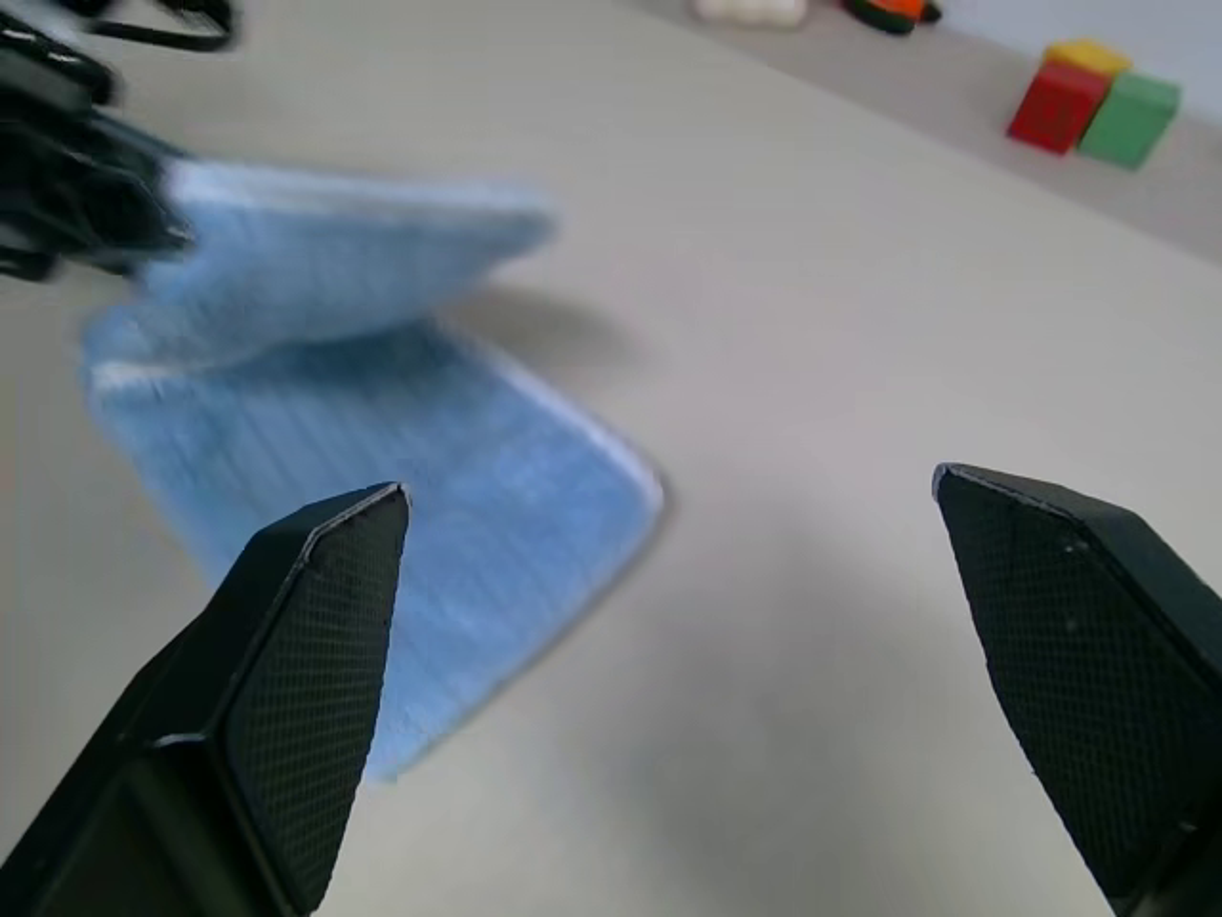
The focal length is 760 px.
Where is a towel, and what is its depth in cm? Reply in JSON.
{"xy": [442, 497], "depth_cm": 24.9}
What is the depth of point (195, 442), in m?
0.258
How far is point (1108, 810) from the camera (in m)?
0.068
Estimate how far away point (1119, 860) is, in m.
0.067
